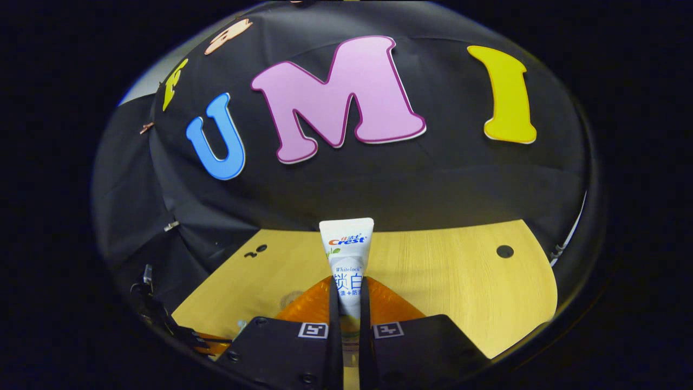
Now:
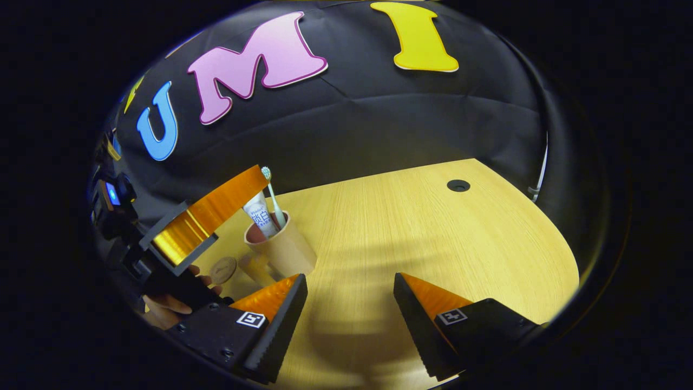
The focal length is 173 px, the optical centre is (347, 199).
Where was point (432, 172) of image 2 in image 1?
[487, 235]
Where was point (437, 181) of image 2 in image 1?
[489, 245]
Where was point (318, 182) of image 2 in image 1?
[389, 228]
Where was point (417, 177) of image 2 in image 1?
[475, 239]
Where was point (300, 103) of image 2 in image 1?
[391, 163]
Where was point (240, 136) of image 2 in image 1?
[322, 180]
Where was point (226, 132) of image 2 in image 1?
[306, 175]
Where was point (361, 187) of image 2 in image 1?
[429, 242]
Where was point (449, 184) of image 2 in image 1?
[498, 249]
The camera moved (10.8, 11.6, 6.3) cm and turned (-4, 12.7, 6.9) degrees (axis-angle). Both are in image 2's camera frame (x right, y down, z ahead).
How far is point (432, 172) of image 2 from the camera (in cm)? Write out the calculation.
Same point in image 1: (487, 235)
Lens distortion: too large to triangulate
Depth ≈ 38.7 cm
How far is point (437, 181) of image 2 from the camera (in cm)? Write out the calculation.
Same point in image 1: (489, 245)
Lens distortion: too large to triangulate
Depth ≈ 34.7 cm
